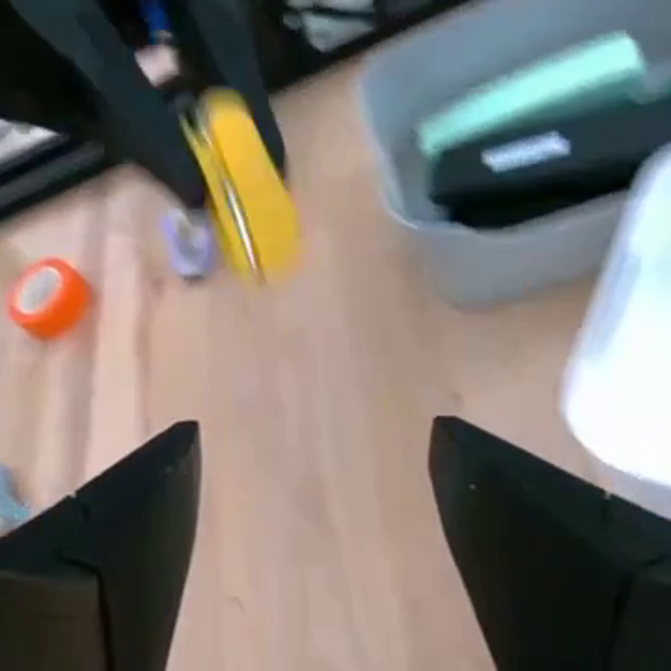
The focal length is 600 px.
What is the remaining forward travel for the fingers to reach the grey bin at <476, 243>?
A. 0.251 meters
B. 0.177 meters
B.

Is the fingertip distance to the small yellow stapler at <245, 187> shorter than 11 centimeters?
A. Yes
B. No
A.

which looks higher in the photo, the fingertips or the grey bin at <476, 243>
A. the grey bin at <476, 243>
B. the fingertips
A.

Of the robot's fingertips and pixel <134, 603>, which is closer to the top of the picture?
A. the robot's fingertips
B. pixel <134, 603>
A.

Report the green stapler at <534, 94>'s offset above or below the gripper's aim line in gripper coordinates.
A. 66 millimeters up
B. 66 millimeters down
A.

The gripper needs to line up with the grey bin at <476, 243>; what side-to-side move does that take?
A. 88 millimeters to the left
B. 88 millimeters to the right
B.

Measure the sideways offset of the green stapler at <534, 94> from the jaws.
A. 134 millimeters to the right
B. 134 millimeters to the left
A.

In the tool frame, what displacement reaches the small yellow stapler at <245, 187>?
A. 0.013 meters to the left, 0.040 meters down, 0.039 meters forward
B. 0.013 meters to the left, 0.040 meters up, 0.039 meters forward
B.

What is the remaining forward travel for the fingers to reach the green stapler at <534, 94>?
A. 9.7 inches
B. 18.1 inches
A.

